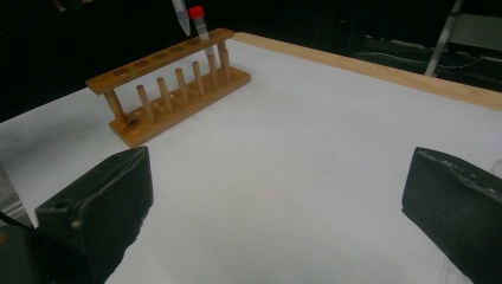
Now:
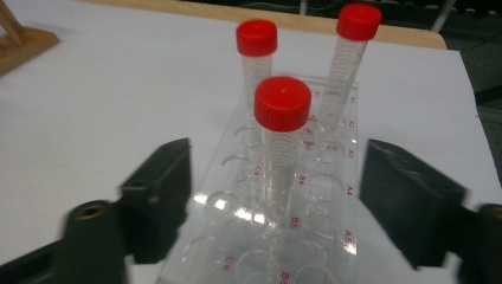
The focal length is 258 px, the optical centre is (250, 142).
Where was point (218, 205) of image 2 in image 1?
out of view
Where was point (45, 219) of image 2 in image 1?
[266, 235]
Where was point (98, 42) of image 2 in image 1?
[282, 85]
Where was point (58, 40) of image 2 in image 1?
[250, 80]
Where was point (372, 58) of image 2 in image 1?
out of view
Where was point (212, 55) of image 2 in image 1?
[390, 116]
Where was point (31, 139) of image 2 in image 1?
[242, 160]
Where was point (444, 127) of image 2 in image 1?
out of view
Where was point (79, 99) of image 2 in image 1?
[275, 135]
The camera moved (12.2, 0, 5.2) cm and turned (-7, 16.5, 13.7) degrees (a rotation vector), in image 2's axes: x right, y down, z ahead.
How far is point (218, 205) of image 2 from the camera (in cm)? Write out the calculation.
In image 1: out of view, so can't triangulate
Depth ≈ 12.9 cm
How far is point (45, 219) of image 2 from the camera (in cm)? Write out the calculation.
In image 1: (266, 235)
Lens distortion: small
Corrected for the turn = (266, 235) rotated by (7, -16.5, -13.7) degrees = (210, 204)
Parallax in x = 210 - 45 = 165 px
Pixels from centre = 210 - 250 = -40 px
Depth = (focal length × move right - pixels from centre × move ahead) / parallax = (258 × 12.2 - (-40) × 5.2) / 165 = (3147.6 - (-208)) / 165 = 3355.6 / 165 = 20.3 cm
